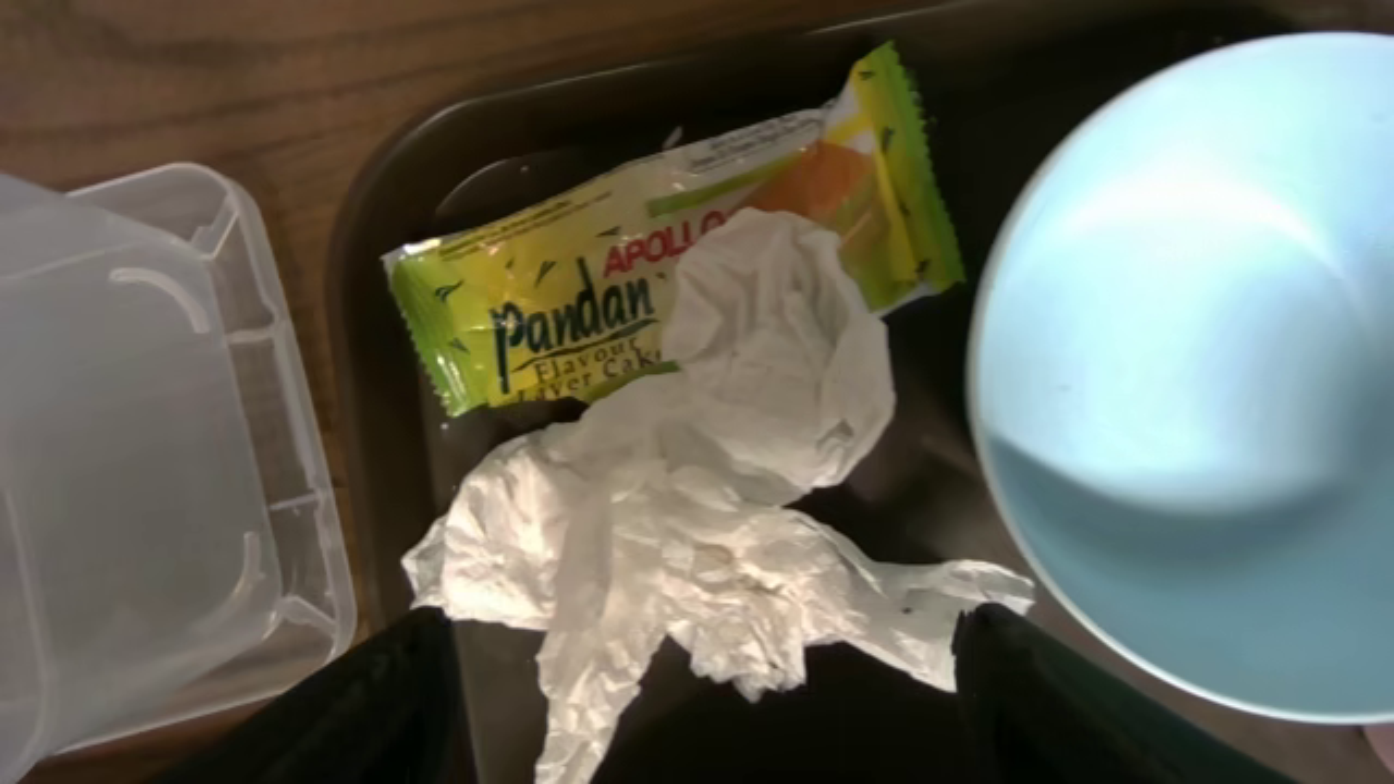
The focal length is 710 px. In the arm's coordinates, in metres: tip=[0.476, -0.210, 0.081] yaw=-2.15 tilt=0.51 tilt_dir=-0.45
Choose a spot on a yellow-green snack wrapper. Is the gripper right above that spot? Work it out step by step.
Yellow-green snack wrapper: at (534, 295)
Where the gripper would land: (714, 570)
Gap right in the image ≈ -0.045 m
Gap up in the image ≈ 0.060 m
Image right, in the arm's axes = (cos(yaw), sin(yaw)) = (cos(-2.15), sin(-2.15)) = (-0.547, -0.837)
Image up, in the arm's axes = (-sin(yaw), cos(yaw)) = (0.837, -0.547)
Move = gap right × image right + gap up × image up = -0.045 × (-0.547, -0.837) + 0.060 × (0.837, -0.547) = (0.075, 0.005) m
New position = tip + move = (0.476, -0.210) + (0.075, 0.005) = (0.551, -0.205) m
Length of the move = √(0.075² + 0.005²) = 0.075 m
Lined up (within 0.02 m)? 0.075 ≥ 0.02, so no
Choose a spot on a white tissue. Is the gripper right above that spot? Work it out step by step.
White tissue: at (617, 541)
Where the gripper would land: (714, 570)
Gap right in the image ≈ -0.020 m
Gap up in the image ≈ 0.005 m
Image right, in the arm's axes = (cos(yaw), sin(yaw)) = (cos(-2.15), sin(-2.15)) = (-0.547, -0.837)
Image up, in the arm's axes = (-sin(yaw), cos(yaw)) = (0.837, -0.547)
Move = gap right × image right + gap up × image up = -0.020 × (-0.547, -0.837) + 0.005 × (0.837, -0.547) = (0.015, 0.014) m
New position = tip + move = (0.476, -0.210) + (0.015, 0.014) = (0.491, -0.196) m
Length of the move = √(0.015² + 0.014²) = 0.021 m
Lined up (within 0.02 m)? 0.021 ≥ 0.02, so no
